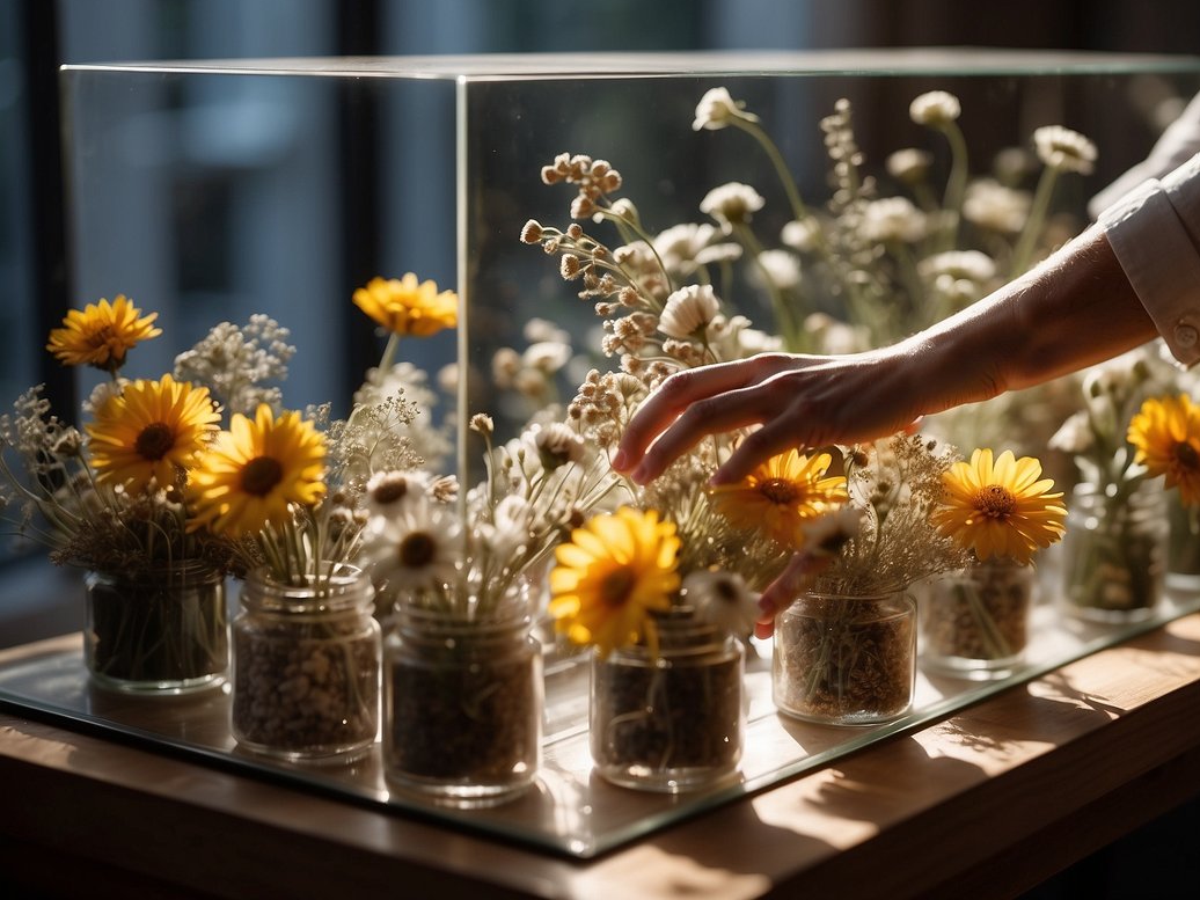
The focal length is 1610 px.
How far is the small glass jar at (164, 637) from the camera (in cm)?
108.9
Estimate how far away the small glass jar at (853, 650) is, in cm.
105.2
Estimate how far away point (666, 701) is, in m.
0.930
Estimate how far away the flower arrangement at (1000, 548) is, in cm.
109.6
